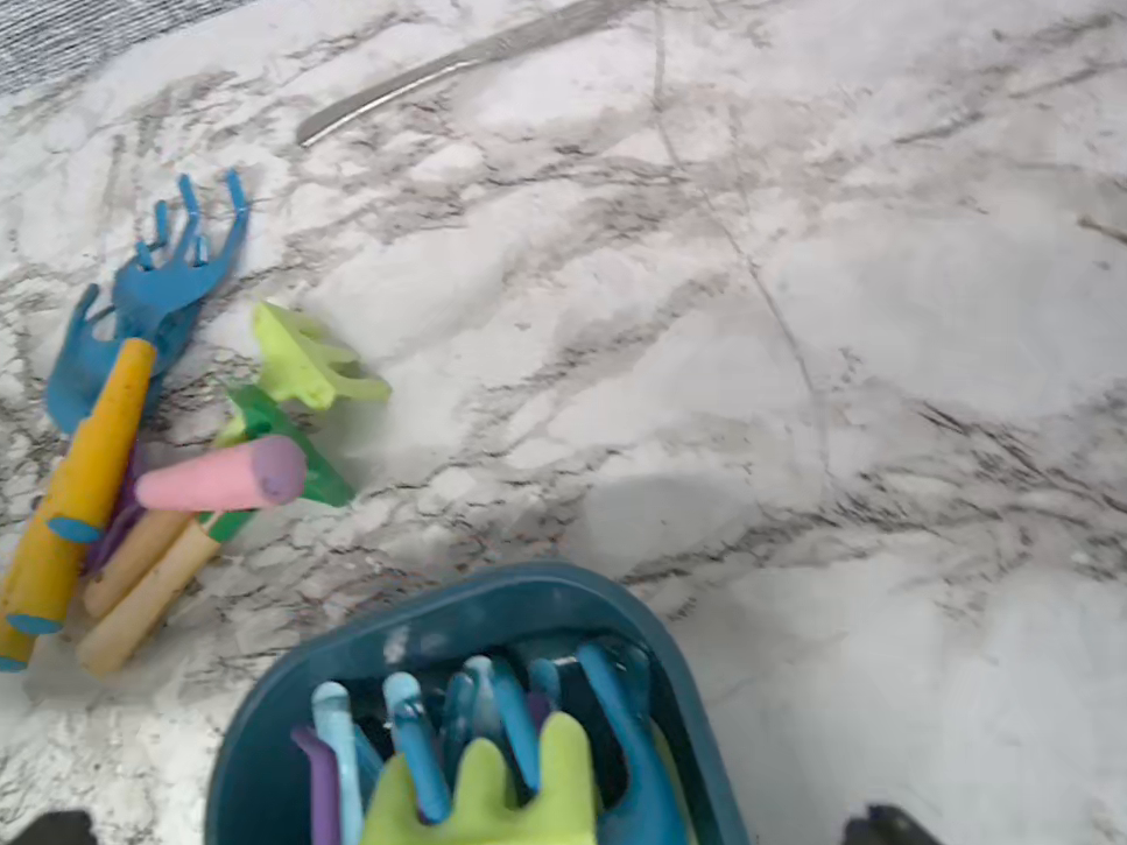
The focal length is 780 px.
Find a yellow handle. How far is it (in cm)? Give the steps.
Position in the image: (87, 484)
Endpoints: (66, 537), (141, 339)
Apparent span = sqrt((141 - 66)^2 + (537 - 339)^2) = 212 px
True span ≈ 10.5 cm
Depth = focal length * true span / apparent span = 780 * 10.5 / 212 = 38.6 cm
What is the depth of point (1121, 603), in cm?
23.5
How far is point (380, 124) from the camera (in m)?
0.461
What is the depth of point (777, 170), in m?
0.340
